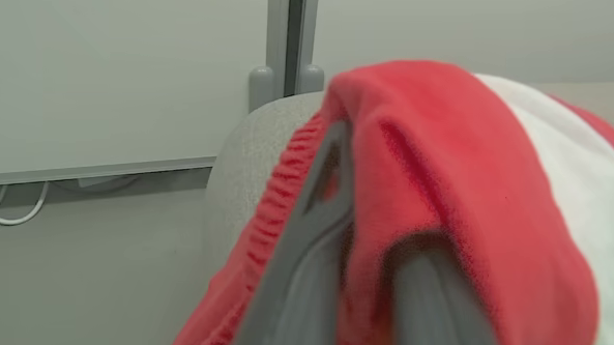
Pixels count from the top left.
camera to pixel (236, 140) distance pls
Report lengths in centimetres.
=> 47.2 cm
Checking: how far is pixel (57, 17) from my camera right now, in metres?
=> 0.681 m
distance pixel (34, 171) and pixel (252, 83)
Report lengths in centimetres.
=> 34.7 cm
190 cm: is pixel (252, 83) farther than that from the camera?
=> No
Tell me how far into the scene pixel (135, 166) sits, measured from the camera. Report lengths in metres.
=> 0.844 m
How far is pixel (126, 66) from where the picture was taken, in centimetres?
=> 74.2 cm
